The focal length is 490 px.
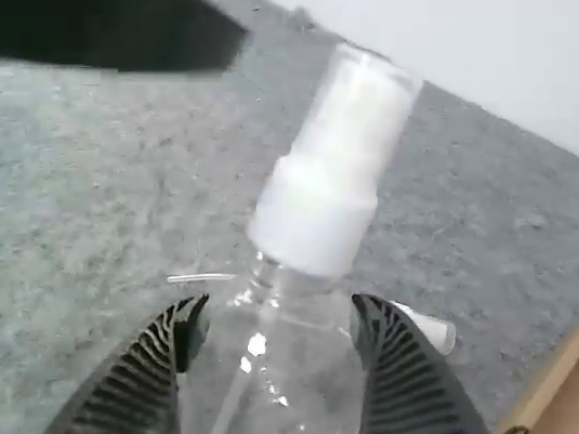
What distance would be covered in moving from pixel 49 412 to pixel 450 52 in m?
0.393

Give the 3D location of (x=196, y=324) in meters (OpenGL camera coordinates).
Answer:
(-0.021, -0.024, -0.111)

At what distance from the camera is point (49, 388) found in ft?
0.705

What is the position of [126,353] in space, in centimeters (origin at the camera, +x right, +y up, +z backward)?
(-3.2, -2.6, -9.7)

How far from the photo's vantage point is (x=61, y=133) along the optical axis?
31.5 cm

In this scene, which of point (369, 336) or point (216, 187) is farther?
point (216, 187)

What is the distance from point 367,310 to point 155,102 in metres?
0.283

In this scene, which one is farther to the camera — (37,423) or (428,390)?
(37,423)

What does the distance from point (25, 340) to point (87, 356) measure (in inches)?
1.14

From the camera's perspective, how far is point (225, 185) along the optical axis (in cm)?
30.7

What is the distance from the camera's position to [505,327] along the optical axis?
0.263 metres

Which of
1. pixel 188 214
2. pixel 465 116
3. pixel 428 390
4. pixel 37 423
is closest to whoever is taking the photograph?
pixel 428 390

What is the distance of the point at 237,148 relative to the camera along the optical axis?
1.084ft

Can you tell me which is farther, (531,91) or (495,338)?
(531,91)

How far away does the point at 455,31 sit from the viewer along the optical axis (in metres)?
0.409

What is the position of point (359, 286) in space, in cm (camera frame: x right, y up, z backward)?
(3.9, -3.9, -27.2)

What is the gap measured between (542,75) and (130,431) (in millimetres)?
416

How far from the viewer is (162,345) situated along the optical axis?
0.101 meters

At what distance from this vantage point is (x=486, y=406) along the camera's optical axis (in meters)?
0.233

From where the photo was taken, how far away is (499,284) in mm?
283

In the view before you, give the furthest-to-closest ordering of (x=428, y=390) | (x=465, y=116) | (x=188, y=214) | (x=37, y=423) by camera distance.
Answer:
(x=465, y=116) > (x=188, y=214) > (x=37, y=423) > (x=428, y=390)

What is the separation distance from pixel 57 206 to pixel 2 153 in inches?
2.26

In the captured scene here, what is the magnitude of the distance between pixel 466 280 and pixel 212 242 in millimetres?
148
